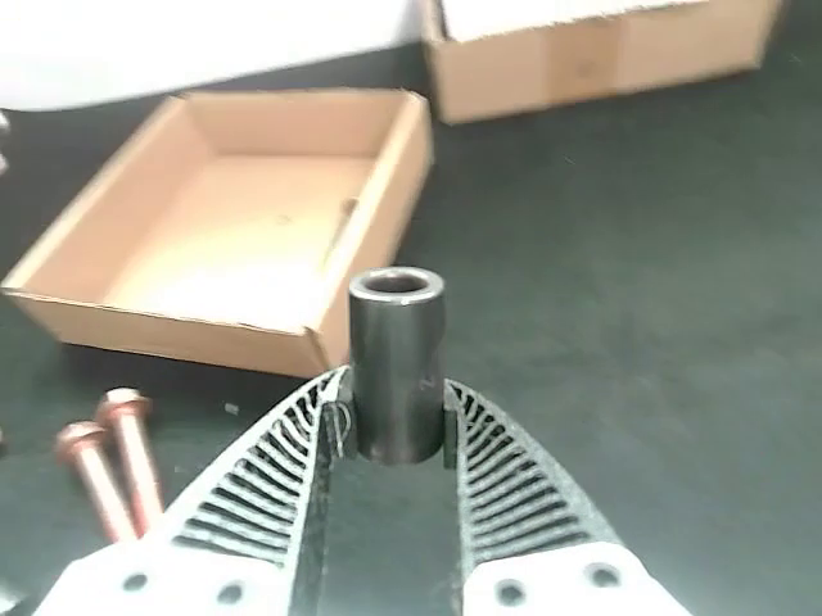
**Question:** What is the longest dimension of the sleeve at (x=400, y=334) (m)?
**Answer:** 0.041

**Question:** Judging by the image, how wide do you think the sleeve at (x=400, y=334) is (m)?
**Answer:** 0.018

